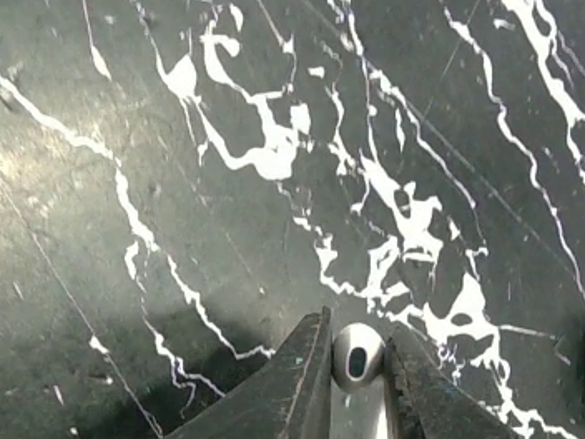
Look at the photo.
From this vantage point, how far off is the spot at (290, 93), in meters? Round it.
About 0.18 m.

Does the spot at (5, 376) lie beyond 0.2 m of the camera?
No.

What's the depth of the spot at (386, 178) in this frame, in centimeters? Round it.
It's 19 cm away.

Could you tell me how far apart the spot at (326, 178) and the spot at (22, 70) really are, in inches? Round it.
About 3 in.

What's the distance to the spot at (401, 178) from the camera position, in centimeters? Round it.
20 cm or so.

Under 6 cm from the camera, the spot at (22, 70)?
No.

